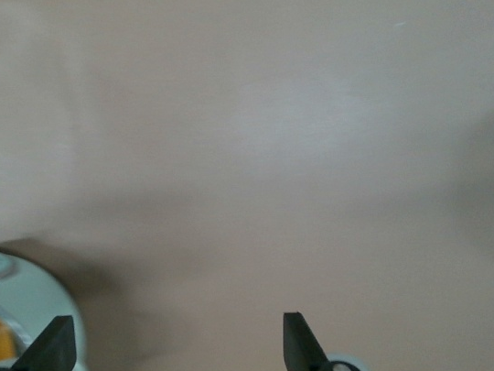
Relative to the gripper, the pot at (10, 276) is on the left.
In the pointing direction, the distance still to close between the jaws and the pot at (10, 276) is 24 centimeters.
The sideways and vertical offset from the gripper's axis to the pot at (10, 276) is 21 centimeters left and 7 centimeters down.
